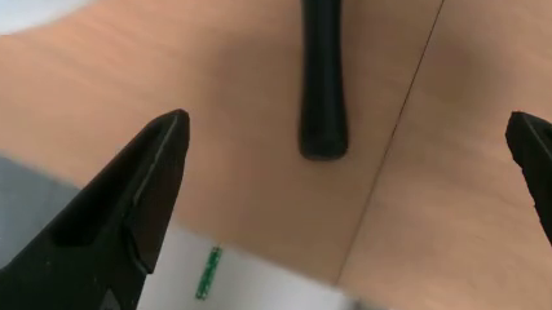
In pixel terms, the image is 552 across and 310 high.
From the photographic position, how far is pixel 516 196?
0.612ft

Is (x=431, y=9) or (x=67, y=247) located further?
(x=431, y=9)

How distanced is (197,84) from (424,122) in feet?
0.352

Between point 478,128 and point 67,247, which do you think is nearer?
point 67,247

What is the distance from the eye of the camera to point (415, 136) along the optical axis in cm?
19.1

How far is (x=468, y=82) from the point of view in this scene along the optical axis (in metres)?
0.193

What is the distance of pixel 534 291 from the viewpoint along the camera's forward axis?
7.25 inches

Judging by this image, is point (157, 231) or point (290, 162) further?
point (290, 162)

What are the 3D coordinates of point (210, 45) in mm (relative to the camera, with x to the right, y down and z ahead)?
(-31, -51, 199)

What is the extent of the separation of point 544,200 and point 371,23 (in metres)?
0.125

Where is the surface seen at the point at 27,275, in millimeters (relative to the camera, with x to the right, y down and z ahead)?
(-40, 19, 73)

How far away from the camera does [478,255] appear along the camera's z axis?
18.6 cm

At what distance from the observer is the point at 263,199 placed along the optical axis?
192mm

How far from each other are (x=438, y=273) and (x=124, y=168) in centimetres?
14.9

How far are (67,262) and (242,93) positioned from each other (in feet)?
0.430

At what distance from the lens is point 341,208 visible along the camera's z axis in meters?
0.190

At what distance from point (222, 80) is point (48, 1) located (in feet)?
0.253

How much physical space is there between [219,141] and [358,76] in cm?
7.1

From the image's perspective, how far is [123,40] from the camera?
7.88 inches

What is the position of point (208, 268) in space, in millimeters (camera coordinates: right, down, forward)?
(-89, 152, 590)

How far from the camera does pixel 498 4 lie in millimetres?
197
